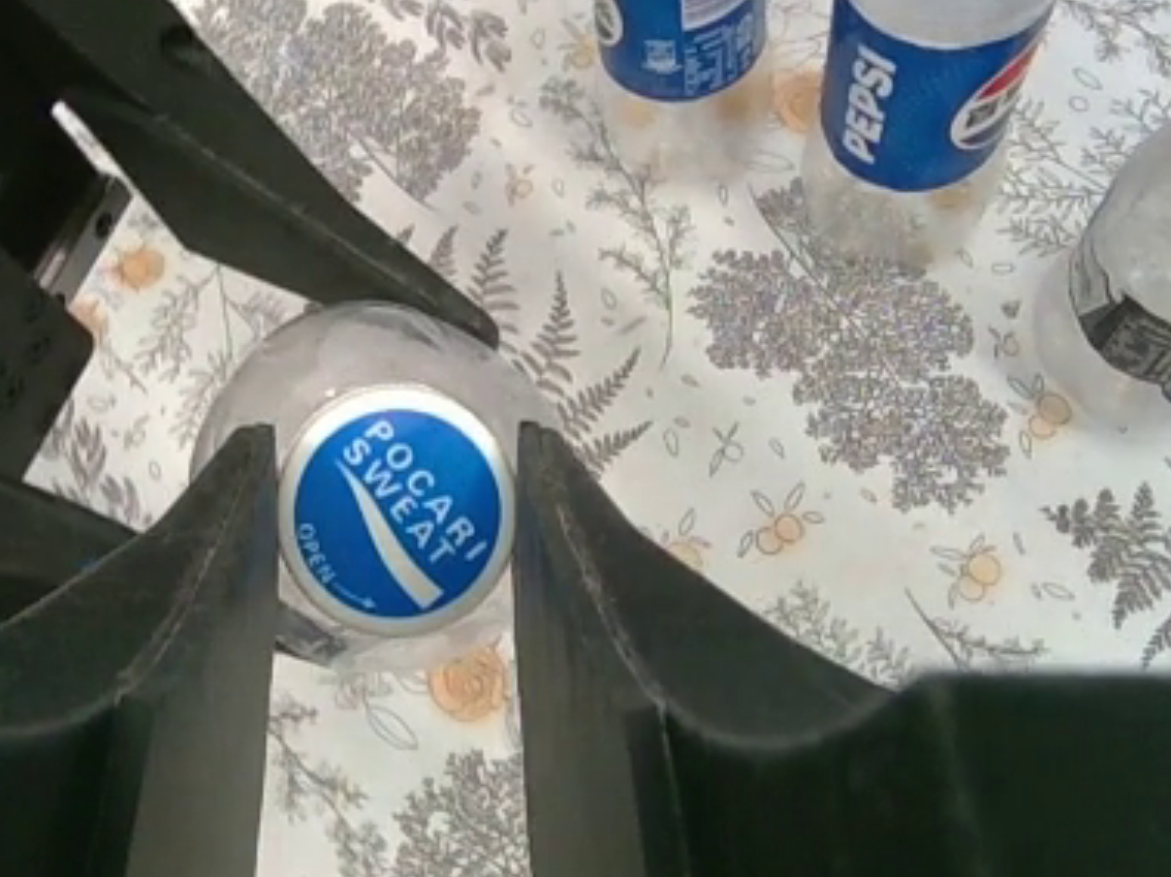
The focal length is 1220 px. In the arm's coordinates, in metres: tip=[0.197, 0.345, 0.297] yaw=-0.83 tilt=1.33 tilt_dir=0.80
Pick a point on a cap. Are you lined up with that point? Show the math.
Cap: pixel (394, 475)
Going straight down, the gripper lands at: (401, 458)
Error right in the image ≈ 0.001 m
Error up in the image ≈ -0.004 m
Image right, in the arm's axes = (cos(yaw), sin(yaw)) = (cos(-0.83), sin(-0.83)) = (0.675, -0.738)
Image up, in the arm's axes = (-sin(yaw), cos(yaw)) = (0.738, 0.675)
Move = error right × image right + error up × image up = 0.001 × (0.675, -0.738) + (-0.004) × (0.738, 0.675) = (-0.002, -0.003) m
New position = tip + move = (0.197, 0.345) + (-0.002, -0.003) = (0.195, 0.342) m
Distance to move = √((-0.002)² + (-0.003)²) = 0.004 m
Lined up (within 0.02 m)? 0.004 < 0.02, so yes
